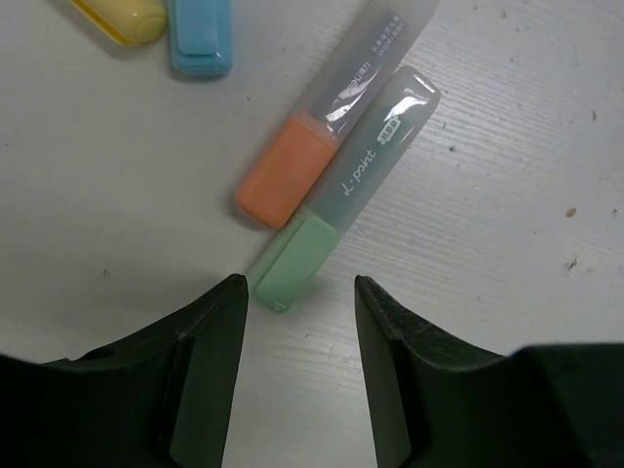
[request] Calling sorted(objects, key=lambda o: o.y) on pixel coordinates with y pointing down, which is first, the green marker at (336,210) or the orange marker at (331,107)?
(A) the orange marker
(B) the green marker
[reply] A
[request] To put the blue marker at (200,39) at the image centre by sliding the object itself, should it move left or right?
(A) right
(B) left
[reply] A
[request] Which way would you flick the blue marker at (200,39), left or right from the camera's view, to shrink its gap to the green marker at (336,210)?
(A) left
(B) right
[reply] B
